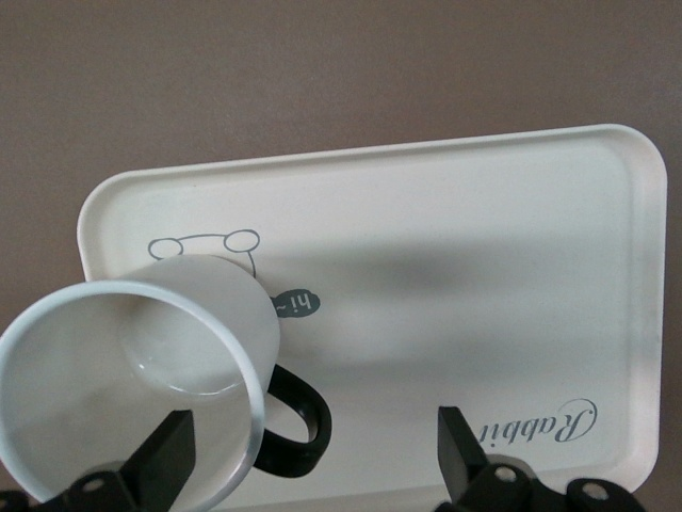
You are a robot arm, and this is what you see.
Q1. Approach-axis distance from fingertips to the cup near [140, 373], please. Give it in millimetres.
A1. 58 millimeters

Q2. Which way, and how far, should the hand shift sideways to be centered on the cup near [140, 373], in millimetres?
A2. left 101 millimeters

